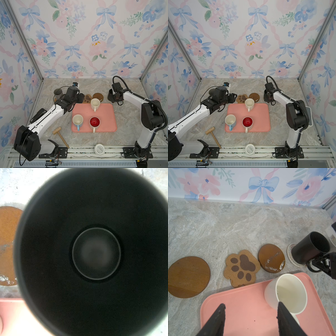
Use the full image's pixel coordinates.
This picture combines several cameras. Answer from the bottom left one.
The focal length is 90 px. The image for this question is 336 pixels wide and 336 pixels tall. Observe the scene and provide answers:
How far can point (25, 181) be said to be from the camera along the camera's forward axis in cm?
16.6

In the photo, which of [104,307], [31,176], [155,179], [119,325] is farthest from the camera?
[31,176]

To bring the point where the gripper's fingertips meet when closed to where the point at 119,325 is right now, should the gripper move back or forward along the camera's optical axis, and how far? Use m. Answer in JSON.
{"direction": "back", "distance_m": 0.043}

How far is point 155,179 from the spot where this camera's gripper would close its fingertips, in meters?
0.189

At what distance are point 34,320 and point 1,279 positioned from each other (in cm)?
8.1

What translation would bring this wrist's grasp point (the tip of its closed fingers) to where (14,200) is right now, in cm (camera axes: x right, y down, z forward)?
(-12.5, -12.9, 7.7)

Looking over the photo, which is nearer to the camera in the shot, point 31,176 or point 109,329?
point 109,329

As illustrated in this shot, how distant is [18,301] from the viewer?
6.60 inches

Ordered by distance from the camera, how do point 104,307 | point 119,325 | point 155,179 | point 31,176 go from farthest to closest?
point 31,176 > point 155,179 > point 104,307 > point 119,325

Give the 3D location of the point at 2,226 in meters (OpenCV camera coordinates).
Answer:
(-0.126, -0.038, 0.167)

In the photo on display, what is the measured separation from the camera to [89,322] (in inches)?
2.37

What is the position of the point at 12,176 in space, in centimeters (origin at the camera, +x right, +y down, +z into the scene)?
(-11.5, -11.4, 17.0)

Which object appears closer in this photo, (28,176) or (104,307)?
(104,307)

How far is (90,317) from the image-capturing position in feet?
0.210

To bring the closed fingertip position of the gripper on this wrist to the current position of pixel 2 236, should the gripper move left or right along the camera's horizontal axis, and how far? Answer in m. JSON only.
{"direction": "left", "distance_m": 0.141}

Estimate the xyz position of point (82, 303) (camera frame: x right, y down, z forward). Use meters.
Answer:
(-0.001, 0.038, 0.075)

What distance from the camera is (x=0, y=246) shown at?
0.168 m

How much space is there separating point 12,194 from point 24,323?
0.200 meters

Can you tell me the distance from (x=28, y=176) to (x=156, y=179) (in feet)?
0.665

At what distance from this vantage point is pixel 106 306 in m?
0.080

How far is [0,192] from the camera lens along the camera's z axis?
0.574 ft

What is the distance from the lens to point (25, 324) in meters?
0.170

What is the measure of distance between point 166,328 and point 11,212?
11.62 inches

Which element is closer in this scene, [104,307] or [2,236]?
[104,307]

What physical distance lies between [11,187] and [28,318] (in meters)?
0.201

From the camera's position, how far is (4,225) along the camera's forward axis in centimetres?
16.6
